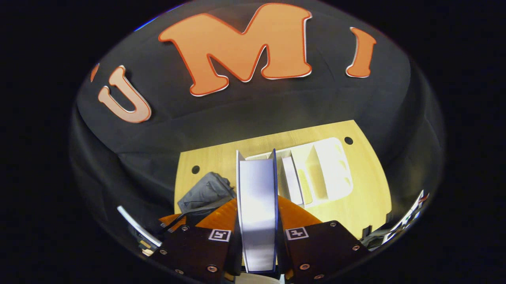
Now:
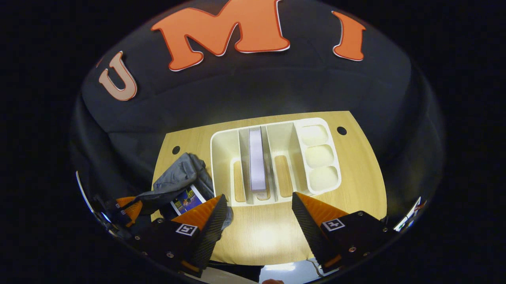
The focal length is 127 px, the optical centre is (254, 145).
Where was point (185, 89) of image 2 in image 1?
[207, 112]
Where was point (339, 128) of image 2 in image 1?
[346, 139]
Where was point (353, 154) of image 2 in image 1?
[359, 161]
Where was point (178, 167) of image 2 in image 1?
[205, 186]
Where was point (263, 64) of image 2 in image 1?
[286, 90]
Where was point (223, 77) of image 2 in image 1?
[246, 101]
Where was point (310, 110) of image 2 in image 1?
[320, 123]
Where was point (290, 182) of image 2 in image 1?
[309, 191]
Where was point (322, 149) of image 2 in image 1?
[337, 164]
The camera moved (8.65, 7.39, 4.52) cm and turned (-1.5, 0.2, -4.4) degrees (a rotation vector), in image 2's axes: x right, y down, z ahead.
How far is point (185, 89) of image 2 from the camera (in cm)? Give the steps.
Match in image 1: (207, 112)
Lens distortion: too large to triangulate
Depth by eye ~ 36.4 cm
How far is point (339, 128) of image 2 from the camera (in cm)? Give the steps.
Match in image 1: (346, 139)
Lens distortion: too large to triangulate
Depth by eye ~ 51.6 cm
